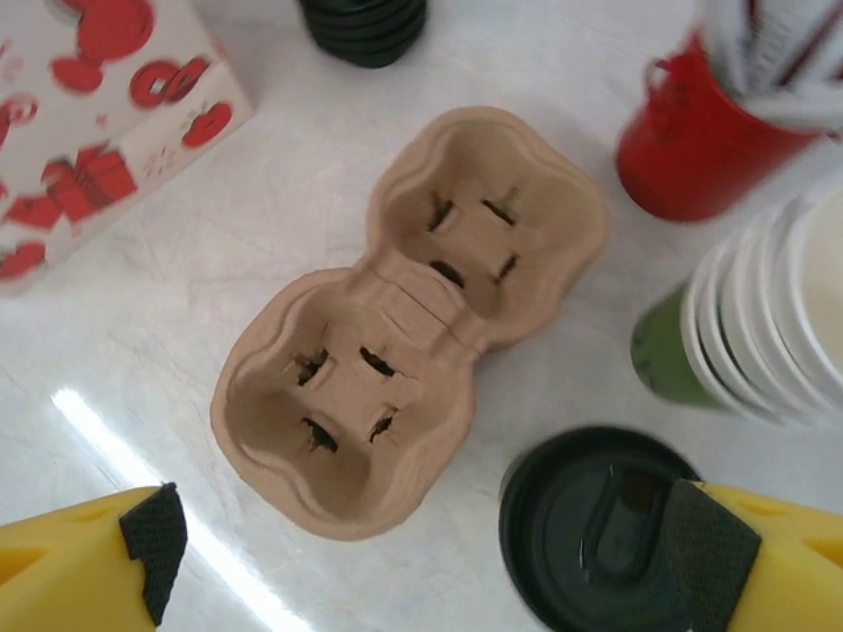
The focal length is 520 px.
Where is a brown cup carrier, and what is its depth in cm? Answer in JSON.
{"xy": [408, 323], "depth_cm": 23.4}
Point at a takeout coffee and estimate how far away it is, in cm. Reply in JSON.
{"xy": [593, 527], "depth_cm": 19.7}
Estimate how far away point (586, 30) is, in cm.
37.6
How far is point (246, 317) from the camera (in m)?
0.340
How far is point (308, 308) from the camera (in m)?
0.240
